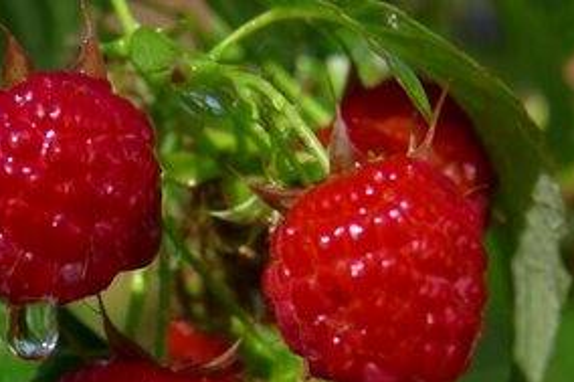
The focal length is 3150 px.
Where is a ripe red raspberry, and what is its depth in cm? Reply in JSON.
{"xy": [380, 281], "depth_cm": 21.4}
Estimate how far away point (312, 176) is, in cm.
22.3
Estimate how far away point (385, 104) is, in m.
0.235
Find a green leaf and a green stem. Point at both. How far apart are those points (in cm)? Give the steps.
Green leaf: at (538, 281), depth ≈ 23.4 cm
Green stem: at (162, 300), depth ≈ 23.0 cm
Difference across the image ≈ 2.8 cm
Depth difference = 23.4 − 23.0 = 0.4 cm
Total distance = √(difference across the image² + depth difference²) = √(2.8² + 0.4²) = 2.8 cm
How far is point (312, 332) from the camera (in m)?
0.214
